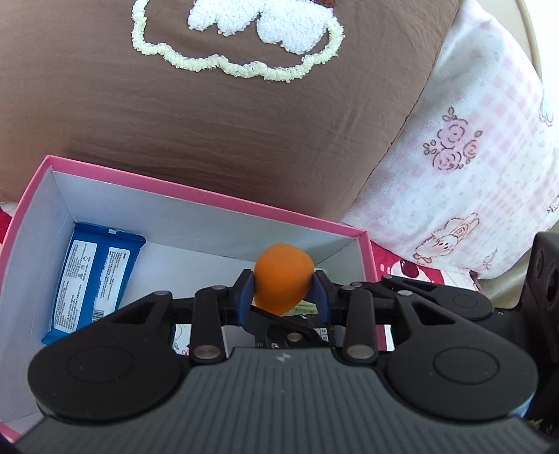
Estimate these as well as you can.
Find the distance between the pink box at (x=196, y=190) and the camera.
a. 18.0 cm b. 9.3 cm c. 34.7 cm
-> a
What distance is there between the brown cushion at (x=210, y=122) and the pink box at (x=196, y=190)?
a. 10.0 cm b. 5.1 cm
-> b
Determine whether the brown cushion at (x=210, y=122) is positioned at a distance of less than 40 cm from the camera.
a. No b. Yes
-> b
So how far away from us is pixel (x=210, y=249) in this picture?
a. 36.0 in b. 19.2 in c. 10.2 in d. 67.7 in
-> c
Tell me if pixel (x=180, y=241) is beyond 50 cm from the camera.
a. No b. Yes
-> a
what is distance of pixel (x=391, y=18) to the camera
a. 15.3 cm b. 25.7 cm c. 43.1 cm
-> a
